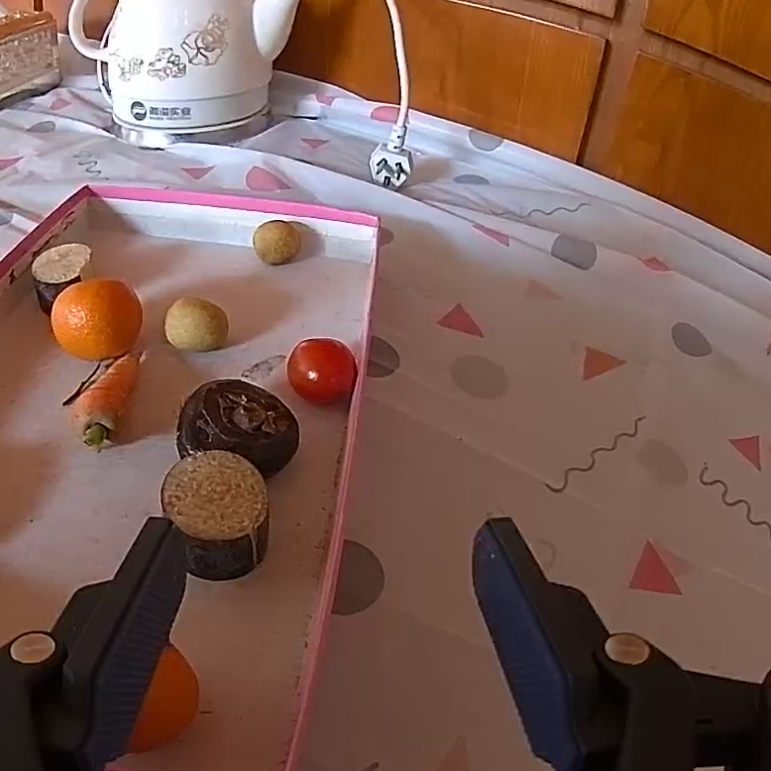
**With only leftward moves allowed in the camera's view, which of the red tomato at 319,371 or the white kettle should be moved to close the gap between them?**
the red tomato

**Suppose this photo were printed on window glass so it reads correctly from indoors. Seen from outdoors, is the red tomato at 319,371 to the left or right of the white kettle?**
left

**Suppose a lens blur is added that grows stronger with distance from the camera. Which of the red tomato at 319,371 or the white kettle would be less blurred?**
the red tomato

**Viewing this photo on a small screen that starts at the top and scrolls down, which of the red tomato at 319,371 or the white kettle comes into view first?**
the white kettle

